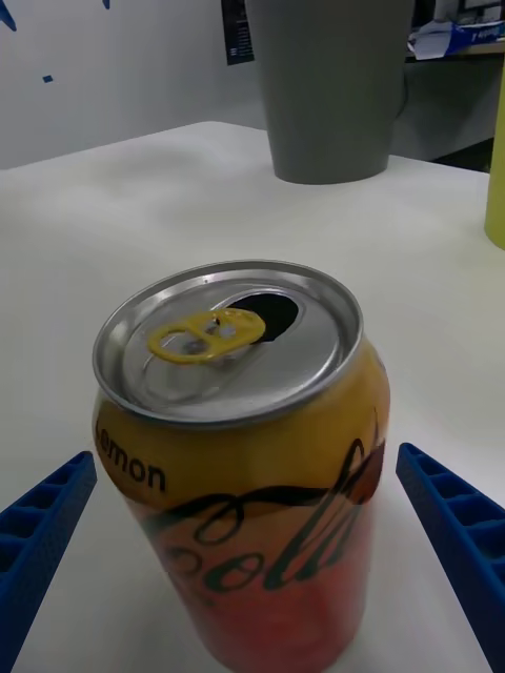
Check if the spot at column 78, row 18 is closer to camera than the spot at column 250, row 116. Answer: Yep.
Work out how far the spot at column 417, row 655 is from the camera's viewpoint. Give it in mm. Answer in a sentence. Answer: Relative to the camera, the spot at column 417, row 655 sits at a depth of 134 mm.
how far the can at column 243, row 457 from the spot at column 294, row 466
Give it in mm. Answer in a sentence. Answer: Going straight from the can at column 243, row 457 to the spot at column 294, row 466 covers 9 mm.
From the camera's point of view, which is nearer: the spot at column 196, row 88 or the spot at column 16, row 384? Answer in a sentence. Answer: Of the two, the spot at column 196, row 88 and the spot at column 16, row 384, the one nearest the camera is the spot at column 16, row 384.
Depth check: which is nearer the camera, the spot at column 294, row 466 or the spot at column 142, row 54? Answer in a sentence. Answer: When the spot at column 294, row 466 and the spot at column 142, row 54 are compared by distance to the camera, the closer is the spot at column 294, row 466.
